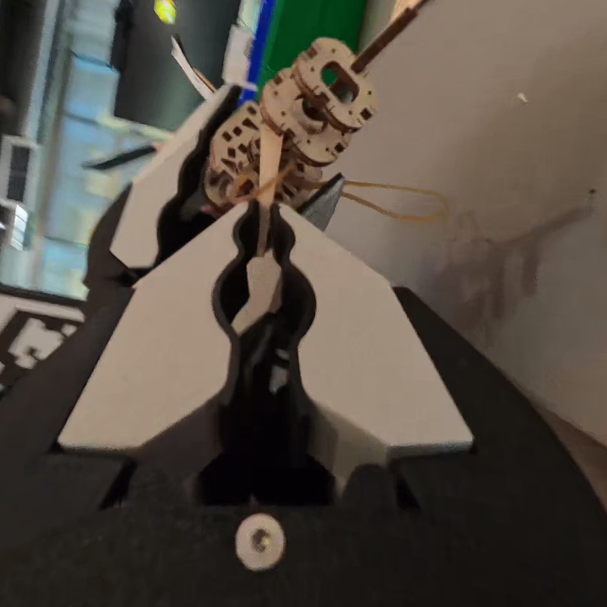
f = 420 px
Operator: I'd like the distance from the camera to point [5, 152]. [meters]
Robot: 3.871 meters
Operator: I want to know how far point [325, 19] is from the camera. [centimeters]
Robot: 46.9 centimeters
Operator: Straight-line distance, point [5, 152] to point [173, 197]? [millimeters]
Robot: 4973 millimeters
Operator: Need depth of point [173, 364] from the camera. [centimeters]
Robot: 7.7 centimeters
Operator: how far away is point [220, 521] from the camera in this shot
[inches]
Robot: 2.2 inches
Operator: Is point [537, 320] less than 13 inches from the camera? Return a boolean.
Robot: True
